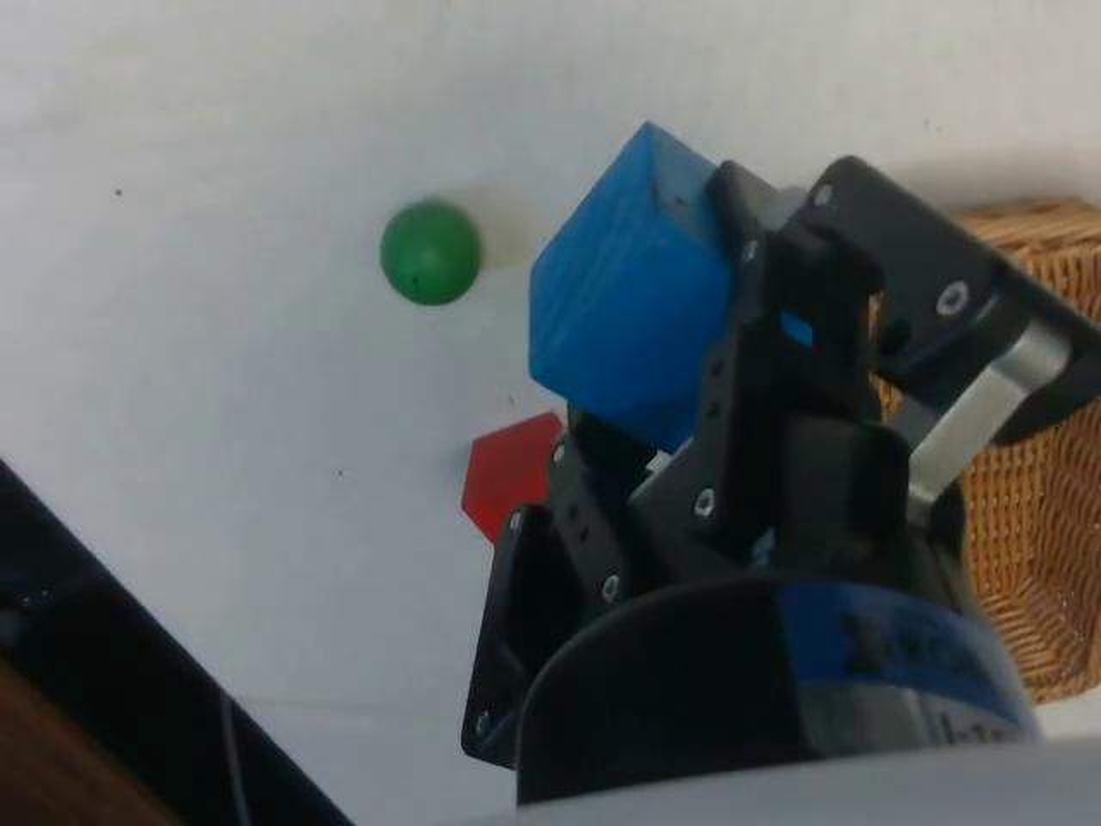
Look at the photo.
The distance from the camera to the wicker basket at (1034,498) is 0.527 m.
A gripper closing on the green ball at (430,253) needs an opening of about 0.042 m.
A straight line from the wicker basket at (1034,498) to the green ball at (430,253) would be 0.324 m long.
